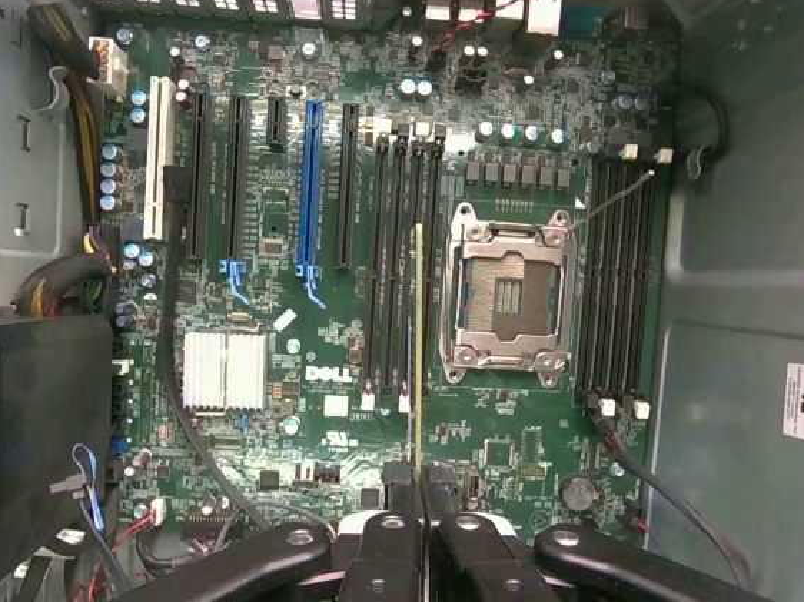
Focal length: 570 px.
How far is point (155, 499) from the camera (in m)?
0.322
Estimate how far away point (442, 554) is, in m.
0.105
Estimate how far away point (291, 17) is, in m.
0.304
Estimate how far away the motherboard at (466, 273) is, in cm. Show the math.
Actual span ≈ 30.6 cm
Opposite edges: (124, 259), (658, 282)
Apparent span = √((658 - 124)² + (282 - 259)²) = 534 px
Depth = focal length · actual span / apparent span = 570 · 30.6 / 534 = 32.7 cm
